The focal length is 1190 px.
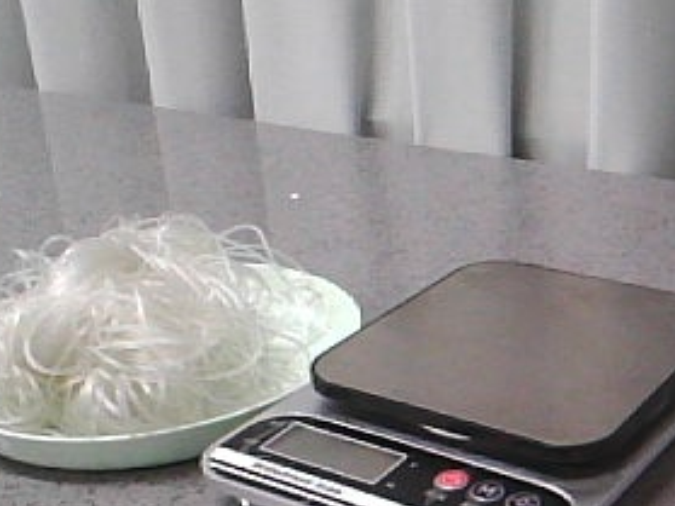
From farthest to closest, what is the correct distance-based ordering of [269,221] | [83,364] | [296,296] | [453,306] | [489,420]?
[269,221] → [296,296] → [453,306] → [83,364] → [489,420]

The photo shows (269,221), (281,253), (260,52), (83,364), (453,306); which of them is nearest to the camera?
(83,364)

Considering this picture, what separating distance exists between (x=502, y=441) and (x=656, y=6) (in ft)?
1.452

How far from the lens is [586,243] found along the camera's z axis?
0.690 metres

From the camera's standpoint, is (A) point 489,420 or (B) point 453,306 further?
(B) point 453,306

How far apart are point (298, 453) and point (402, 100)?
519 millimetres

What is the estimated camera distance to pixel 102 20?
3.658ft

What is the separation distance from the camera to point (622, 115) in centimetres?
79.7

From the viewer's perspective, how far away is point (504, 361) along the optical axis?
0.472 metres

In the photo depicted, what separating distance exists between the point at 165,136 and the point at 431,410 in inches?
23.17

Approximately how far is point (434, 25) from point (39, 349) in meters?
0.465

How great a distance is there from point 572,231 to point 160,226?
0.868ft

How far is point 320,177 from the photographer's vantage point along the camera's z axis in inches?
33.39

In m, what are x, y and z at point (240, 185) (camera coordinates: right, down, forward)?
(-0.066, -0.047, 0.849)

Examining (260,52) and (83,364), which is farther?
(260,52)

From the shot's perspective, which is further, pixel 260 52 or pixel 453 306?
pixel 260 52

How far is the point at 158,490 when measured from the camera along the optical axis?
0.474m

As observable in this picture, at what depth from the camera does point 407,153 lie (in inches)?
35.08

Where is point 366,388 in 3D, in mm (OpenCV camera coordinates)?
(11, 52, 462)

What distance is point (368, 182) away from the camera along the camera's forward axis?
0.834 metres

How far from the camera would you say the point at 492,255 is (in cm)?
68.1

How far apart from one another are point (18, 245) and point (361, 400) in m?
0.367

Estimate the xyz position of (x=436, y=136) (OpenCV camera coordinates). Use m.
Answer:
(0.074, -0.087, 0.897)
